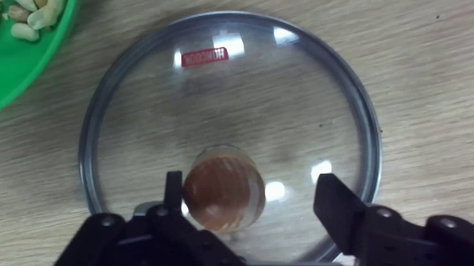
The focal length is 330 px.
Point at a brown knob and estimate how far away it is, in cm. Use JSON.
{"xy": [223, 183], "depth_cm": 14.2}
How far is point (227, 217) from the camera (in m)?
0.14
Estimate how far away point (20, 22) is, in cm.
18.3
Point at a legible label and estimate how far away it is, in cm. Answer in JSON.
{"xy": [215, 55], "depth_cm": 19.3}
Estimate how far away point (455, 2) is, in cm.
17.7
